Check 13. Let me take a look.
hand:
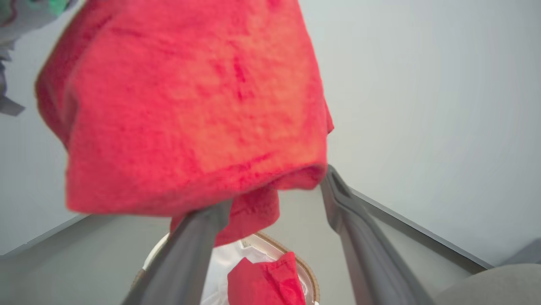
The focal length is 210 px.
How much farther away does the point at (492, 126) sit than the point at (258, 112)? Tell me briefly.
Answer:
Roughly 343 mm farther from the camera.
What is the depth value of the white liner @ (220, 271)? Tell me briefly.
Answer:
Around 449 mm.
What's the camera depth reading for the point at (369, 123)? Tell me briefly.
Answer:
The camera is 566 mm from the point at (369, 123).
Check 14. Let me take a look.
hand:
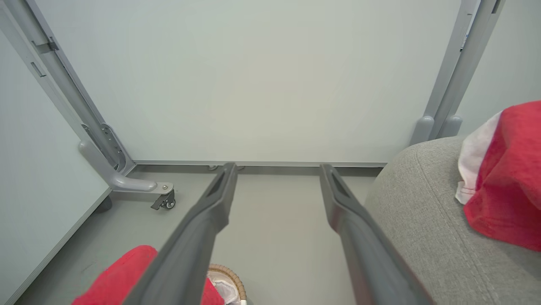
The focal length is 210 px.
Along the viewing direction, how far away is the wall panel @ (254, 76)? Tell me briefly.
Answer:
Roughly 513 mm.
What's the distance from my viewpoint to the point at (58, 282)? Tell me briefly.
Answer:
Around 510 mm.
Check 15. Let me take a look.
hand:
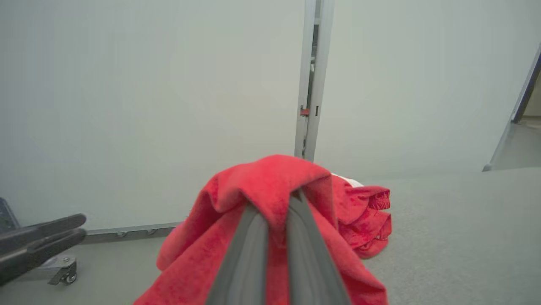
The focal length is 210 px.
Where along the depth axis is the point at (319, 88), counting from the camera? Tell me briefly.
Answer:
Looks like 667 mm.
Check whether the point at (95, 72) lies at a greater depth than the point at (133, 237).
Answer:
no
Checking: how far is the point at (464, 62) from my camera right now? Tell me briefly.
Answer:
Roughly 704 mm.
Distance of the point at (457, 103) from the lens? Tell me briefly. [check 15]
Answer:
The depth is 760 mm.
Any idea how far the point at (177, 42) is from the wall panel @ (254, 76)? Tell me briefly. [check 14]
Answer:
~198 mm
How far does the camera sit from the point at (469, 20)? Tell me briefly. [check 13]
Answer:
375 mm, roughly.
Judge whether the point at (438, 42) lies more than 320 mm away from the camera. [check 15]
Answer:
yes
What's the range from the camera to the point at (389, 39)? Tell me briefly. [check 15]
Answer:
Depth: 638 mm.
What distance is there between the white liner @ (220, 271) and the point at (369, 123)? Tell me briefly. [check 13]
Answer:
About 523 mm.
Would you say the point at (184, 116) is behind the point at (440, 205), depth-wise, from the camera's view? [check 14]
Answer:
yes
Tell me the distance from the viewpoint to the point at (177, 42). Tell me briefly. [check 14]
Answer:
About 485 mm from the camera.
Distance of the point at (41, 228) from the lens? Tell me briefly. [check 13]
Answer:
Depth: 428 mm.
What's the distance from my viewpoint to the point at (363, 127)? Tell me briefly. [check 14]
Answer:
Close to 556 mm.
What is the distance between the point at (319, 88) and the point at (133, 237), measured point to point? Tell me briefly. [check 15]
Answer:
Approximately 868 mm.
